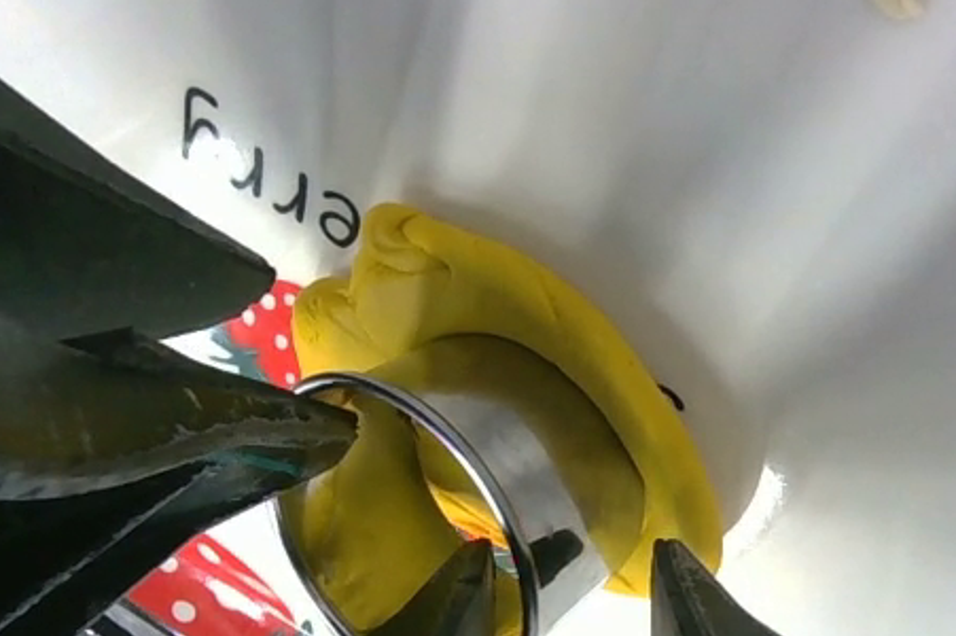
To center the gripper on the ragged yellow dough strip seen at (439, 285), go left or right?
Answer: Should be left.
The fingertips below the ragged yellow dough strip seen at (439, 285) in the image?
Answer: Yes.
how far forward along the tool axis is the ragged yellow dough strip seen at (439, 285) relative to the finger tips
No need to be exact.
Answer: 0.04 m forward.
